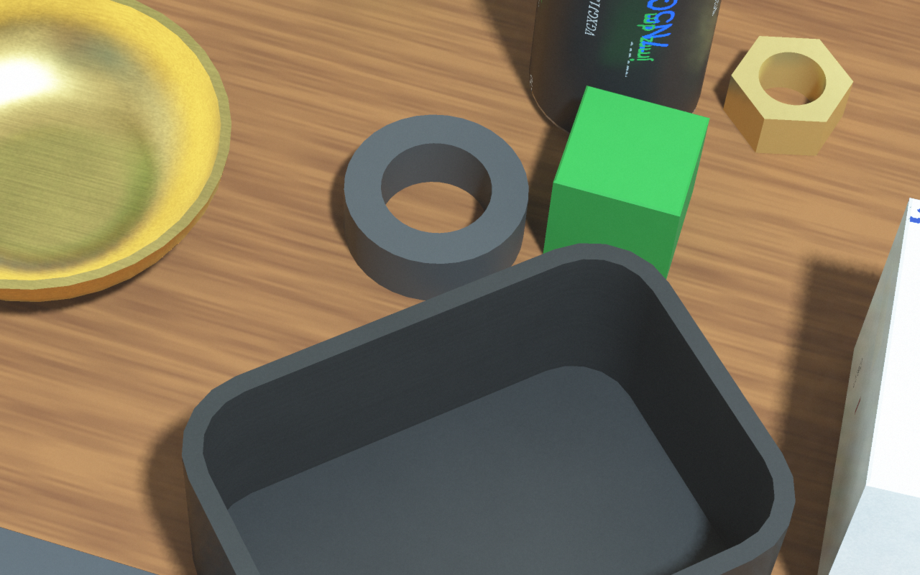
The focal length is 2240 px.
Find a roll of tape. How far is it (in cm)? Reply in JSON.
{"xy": [438, 161], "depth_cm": 66.0}
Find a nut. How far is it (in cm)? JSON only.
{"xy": [795, 73], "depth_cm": 68.9}
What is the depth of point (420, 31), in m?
0.701
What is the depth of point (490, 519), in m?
0.604
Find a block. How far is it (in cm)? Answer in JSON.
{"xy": [626, 177], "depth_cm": 62.8}
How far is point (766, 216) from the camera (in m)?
0.668
